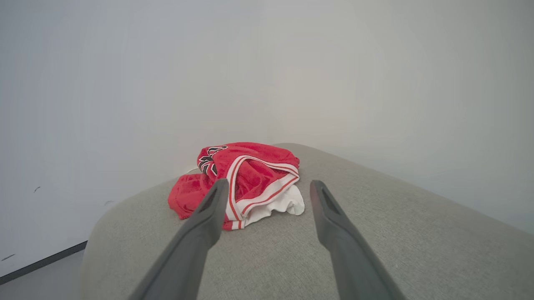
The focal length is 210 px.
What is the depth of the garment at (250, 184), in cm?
36.1
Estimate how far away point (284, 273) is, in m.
0.23
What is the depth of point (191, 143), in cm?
90.0
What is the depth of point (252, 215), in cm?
30.3
